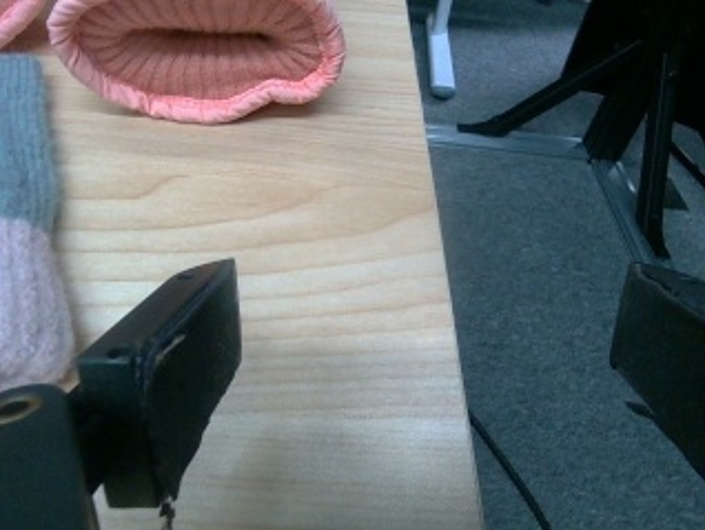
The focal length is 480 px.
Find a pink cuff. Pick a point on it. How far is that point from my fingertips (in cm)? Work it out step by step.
Where the fingertips would meet: pixel (416, 302), depth ~ 11.2 cm
Pink cuff: pixel (198, 60), depth ~ 17.6 cm
Forward = object depth - fingertip depth = 17.6 - 11.2 = 6.4 cm
Right of the fingertips ~ -7.5 cm
Down from the fingertips ~ -8.4 cm
Distance = sqrt(forward**2 + right**2 + down**2) = sqrt(6.4**2 + (-7.5)**2 + (-8.4)**2) = 13.0 cm
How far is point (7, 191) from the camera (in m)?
0.136
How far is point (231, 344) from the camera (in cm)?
9.0
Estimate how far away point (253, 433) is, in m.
0.113
